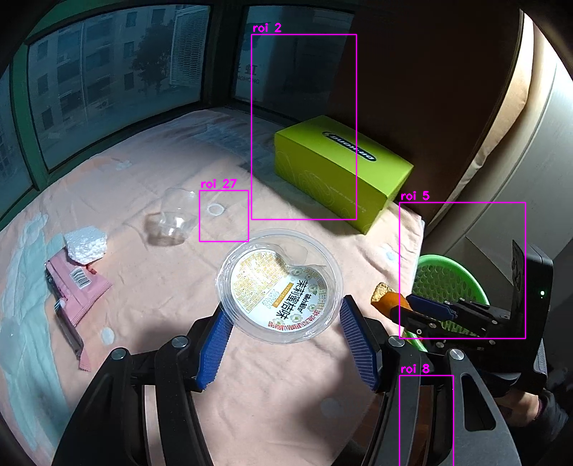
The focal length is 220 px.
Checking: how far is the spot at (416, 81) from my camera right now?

About 0.25 meters.

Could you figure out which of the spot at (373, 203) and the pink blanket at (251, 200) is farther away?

The pink blanket at (251, 200) lies farther out.

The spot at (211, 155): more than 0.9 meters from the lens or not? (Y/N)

N

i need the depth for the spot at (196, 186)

Approximately 0.34 meters.

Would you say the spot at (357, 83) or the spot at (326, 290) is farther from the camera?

The spot at (357, 83) lies farther out.

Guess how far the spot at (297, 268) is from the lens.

0.13 meters or so.

